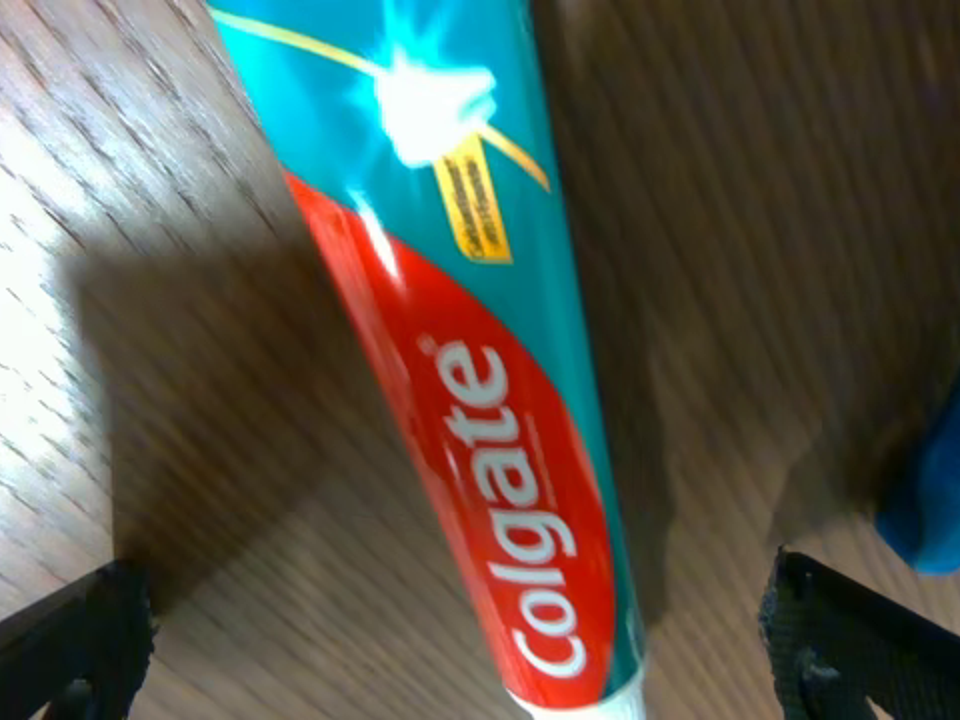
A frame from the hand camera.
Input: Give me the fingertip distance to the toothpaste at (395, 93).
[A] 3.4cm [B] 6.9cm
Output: B
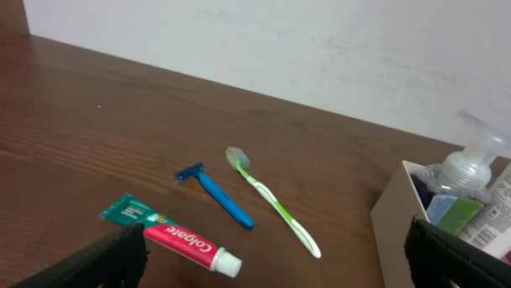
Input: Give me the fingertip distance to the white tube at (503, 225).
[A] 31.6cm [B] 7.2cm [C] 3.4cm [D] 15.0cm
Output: A
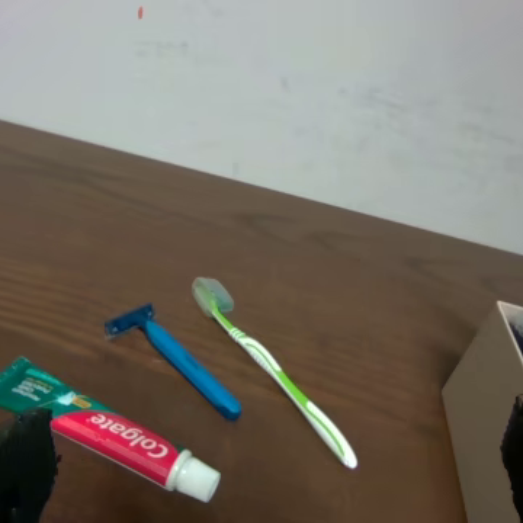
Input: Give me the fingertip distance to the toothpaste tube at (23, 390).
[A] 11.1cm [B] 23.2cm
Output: B
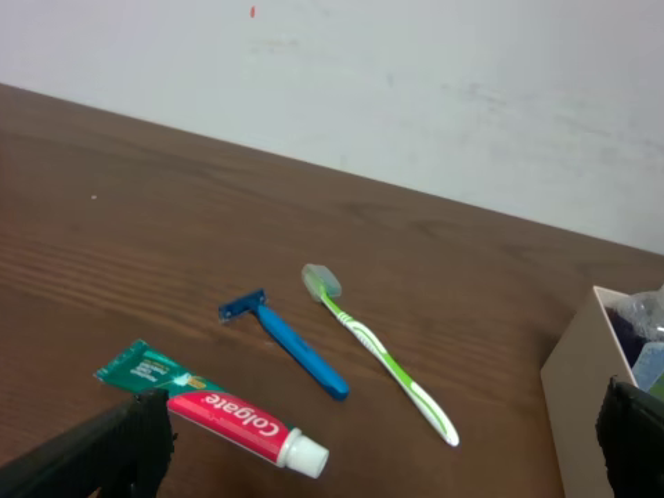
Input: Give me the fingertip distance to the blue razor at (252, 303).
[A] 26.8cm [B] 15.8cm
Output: A
